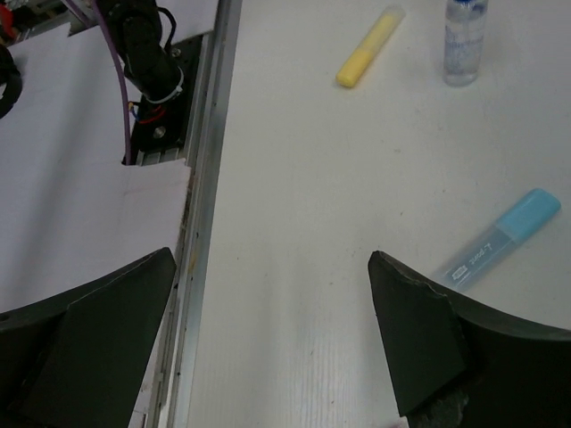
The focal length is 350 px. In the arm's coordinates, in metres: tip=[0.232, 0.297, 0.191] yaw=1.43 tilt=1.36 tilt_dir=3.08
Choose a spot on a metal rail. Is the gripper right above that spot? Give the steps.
Metal rail: pixel (201, 223)
Spot straight below the gripper: (347, 324)
Offset right in the image ≈ -0.166 m
Offset up in the image ≈ 0.126 m
Image right, in the arm's axes = (cos(yaw), sin(yaw)) = (cos(1.43), sin(1.43)) = (0.140, 0.990)
Image up, in the arm's axes = (-sin(yaw), cos(yaw)) = (-0.990, 0.140)
Move = offset right × image right + offset up × image up = -0.166 × (0.140, 0.990) + 0.126 × (-0.990, 0.140) = (-0.148, -0.147) m
Target = tip + move = (0.232, 0.297) + (-0.148, -0.147) = (0.084, 0.150) m
Distance to move = √((-0.148)² + (-0.147)²) = 0.209 m
Lined up (within 0.02 m)? 0.209 ≥ 0.02, so no
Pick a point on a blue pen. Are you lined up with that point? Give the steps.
Blue pen: pixel (500, 250)
Spot straight below the gripper: (347, 324)
Offset right in the image ≈ 0.124 m
Offset up in the image ≈ 0.045 m
Image right, in the arm's axes = (cos(yaw), sin(yaw)) = (cos(1.43), sin(1.43)) = (0.140, 0.990)
Image up, in the arm's axes = (-sin(yaw), cos(yaw)) = (-0.990, 0.140)
Move = offset right × image right + offset up × image up = 0.124 × (0.140, 0.990) + 0.045 × (-0.990, 0.140) = (-0.027, 0.129) m
Target = tip + move = (0.232, 0.297) + (-0.027, 0.129) = (0.205, 0.426) m
Distance to move = √((-0.027)² + 0.129²) = 0.132 m
Lined up (within 0.02 m)? 0.132 ≥ 0.02, so no
